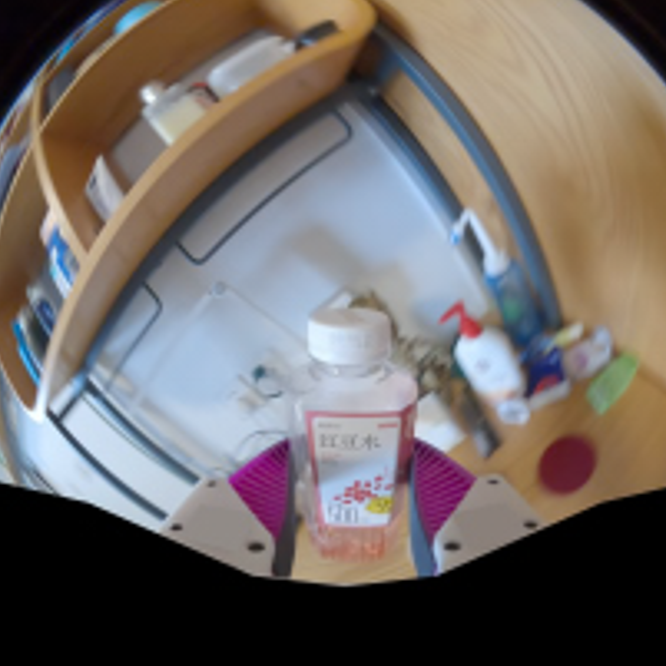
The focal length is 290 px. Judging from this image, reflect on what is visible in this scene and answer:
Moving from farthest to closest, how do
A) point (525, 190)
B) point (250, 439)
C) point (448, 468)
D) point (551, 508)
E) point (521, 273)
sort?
1. point (250, 439)
2. point (521, 273)
3. point (525, 190)
4. point (551, 508)
5. point (448, 468)

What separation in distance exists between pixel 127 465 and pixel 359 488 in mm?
888

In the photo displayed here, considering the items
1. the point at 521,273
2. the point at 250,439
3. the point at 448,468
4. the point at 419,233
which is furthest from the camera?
the point at 250,439

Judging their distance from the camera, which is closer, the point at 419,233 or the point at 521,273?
the point at 521,273

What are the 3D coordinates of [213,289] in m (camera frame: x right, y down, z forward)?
(-0.182, -0.064, 0.412)

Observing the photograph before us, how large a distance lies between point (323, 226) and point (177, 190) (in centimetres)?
27.3

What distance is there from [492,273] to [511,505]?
36.7 cm

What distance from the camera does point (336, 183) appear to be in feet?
1.478

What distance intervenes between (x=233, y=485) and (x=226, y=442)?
59.2 cm

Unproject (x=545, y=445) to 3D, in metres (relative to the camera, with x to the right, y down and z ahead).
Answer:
(0.275, 0.151, 0.280)

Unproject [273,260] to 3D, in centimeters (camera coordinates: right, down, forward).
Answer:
(-10.5, -12.6, 48.8)

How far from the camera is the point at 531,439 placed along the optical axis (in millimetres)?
303

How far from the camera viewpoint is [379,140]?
42.2cm

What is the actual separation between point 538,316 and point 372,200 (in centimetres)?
34.8

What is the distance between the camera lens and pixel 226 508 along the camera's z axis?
3.27 inches

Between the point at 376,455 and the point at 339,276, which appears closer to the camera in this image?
the point at 376,455

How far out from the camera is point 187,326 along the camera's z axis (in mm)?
418

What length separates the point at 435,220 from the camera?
490mm

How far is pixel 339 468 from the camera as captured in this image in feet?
0.370

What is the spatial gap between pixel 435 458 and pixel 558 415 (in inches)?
12.45

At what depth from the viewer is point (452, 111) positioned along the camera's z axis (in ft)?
0.781

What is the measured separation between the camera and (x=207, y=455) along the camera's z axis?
62.8cm

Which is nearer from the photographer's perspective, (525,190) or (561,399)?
(525,190)
